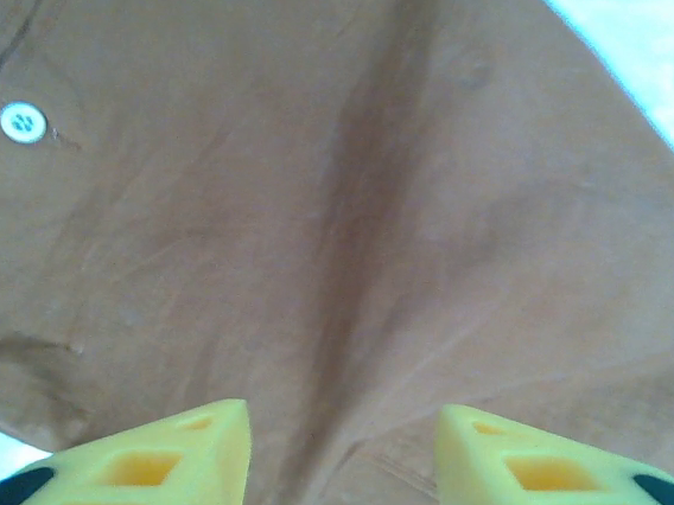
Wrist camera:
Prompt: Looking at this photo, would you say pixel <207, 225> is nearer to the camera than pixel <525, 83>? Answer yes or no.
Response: yes

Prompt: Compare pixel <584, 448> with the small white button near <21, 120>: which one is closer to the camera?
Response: Closer: pixel <584, 448>

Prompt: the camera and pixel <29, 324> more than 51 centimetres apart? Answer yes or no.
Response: no

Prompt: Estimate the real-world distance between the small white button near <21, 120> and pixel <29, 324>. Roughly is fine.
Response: Looks like 9 centimetres.

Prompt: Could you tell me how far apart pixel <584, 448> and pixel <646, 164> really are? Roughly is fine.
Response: The distance is about 28 centimetres.

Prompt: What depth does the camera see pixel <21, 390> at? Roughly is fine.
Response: Pixel <21, 390> sits about 21 centimetres away.

